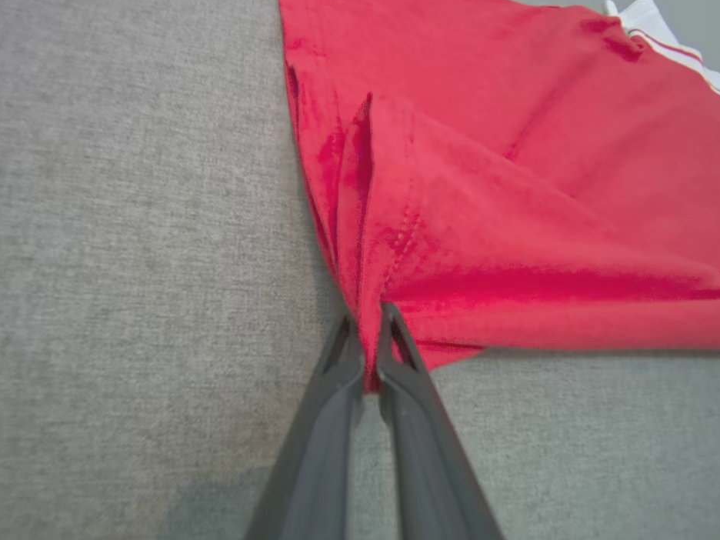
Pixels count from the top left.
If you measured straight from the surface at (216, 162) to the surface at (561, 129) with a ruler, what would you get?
17.3 centimeters

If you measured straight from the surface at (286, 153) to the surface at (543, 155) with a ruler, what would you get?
12.5 centimeters

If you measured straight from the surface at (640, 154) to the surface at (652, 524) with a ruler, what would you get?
18.9 centimeters

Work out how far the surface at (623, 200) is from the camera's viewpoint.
18.8 centimeters

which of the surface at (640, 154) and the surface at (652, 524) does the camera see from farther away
the surface at (640, 154)

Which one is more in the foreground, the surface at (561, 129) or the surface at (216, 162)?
the surface at (216, 162)

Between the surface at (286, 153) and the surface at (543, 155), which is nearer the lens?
the surface at (286, 153)

